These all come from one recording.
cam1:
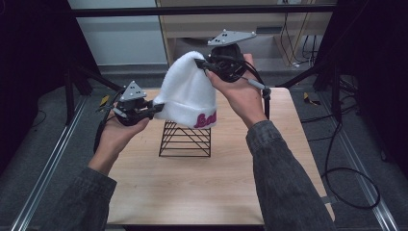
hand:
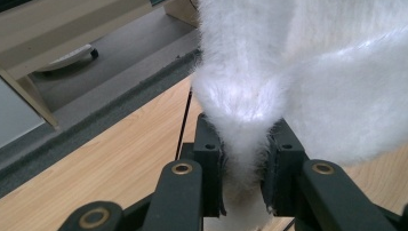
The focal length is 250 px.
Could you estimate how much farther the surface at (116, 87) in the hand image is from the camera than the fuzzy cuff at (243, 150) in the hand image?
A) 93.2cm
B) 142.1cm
B
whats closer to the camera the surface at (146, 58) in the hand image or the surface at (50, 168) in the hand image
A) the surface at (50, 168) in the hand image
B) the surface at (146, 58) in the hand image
A
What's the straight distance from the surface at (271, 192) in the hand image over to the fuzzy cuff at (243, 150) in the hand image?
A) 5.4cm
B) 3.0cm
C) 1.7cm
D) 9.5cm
C
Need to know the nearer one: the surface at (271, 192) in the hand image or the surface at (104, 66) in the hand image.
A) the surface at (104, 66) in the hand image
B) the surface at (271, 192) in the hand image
B
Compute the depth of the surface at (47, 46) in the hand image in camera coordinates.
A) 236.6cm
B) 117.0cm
B
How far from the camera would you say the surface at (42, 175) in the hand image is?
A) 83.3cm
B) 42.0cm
B
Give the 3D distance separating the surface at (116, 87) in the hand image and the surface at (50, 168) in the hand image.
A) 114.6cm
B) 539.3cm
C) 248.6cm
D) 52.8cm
A
